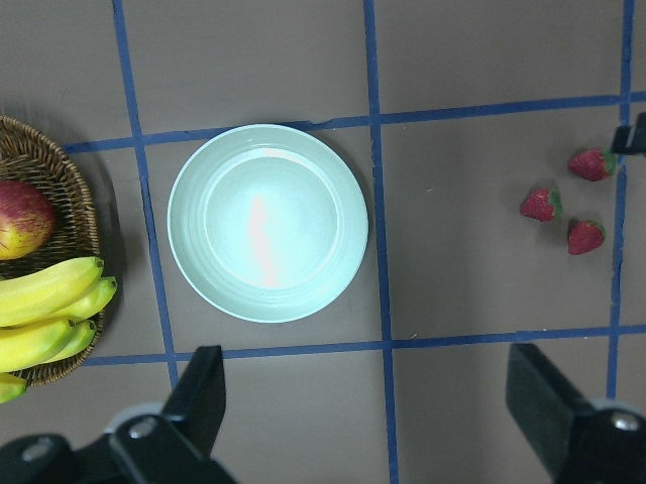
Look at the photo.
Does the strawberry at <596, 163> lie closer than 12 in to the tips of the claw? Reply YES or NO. NO
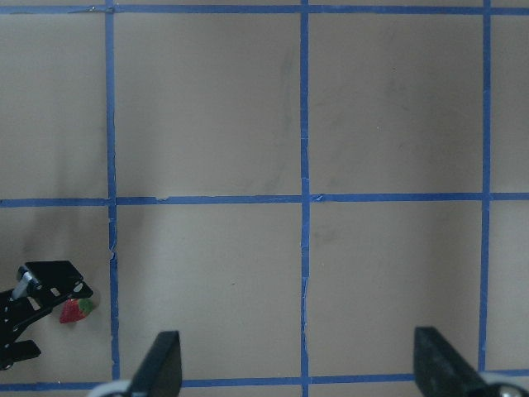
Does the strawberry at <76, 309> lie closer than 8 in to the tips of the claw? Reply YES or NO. NO
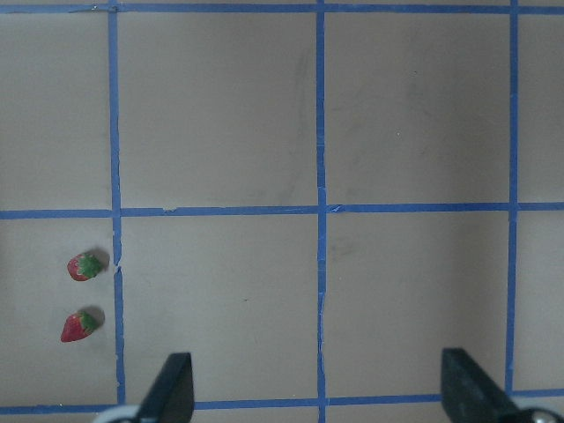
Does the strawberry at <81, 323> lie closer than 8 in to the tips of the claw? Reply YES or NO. NO
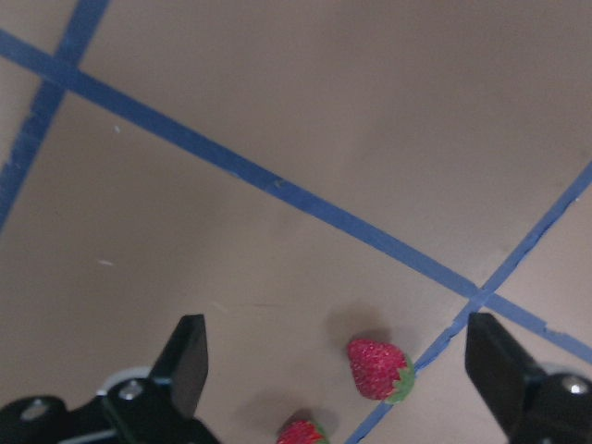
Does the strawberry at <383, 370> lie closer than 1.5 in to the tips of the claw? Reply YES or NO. NO
